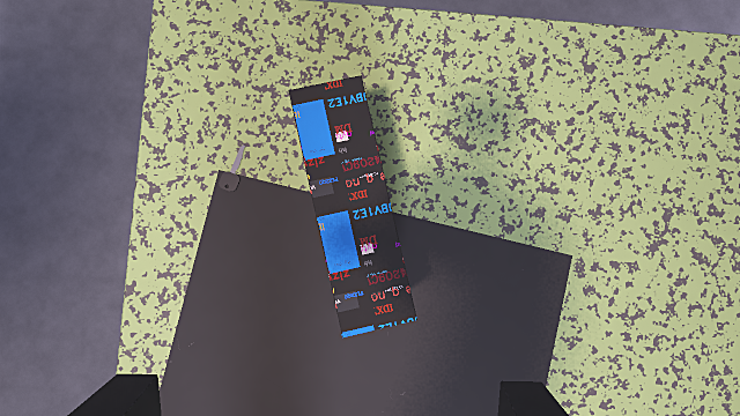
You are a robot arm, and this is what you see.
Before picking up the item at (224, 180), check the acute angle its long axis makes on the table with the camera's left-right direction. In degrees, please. about 69 deg
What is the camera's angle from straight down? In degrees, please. about 5 deg
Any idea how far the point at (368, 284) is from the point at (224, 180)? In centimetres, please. about 21.7 centimetres
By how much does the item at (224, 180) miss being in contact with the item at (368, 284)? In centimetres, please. about 6.3 centimetres
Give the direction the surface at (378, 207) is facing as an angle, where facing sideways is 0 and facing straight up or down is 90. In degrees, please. about 90 deg
